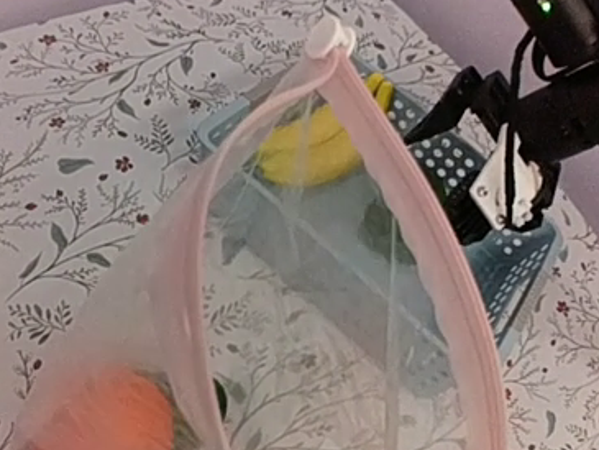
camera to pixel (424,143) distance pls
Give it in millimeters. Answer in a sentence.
Looking through the camera, pixel (424,143) is about 544 mm away.
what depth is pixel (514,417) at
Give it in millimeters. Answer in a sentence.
The distance between the camera and pixel (514,417) comes out to 471 mm.
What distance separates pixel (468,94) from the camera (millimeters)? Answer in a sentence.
Relative to the camera, pixel (468,94) sits at a depth of 415 mm.
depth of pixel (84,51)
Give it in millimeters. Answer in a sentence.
The distance between the lens and pixel (84,51) is 548 mm.
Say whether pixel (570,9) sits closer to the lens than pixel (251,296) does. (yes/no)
yes
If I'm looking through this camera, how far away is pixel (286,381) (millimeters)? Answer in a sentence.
Pixel (286,381) sits 437 mm from the camera.
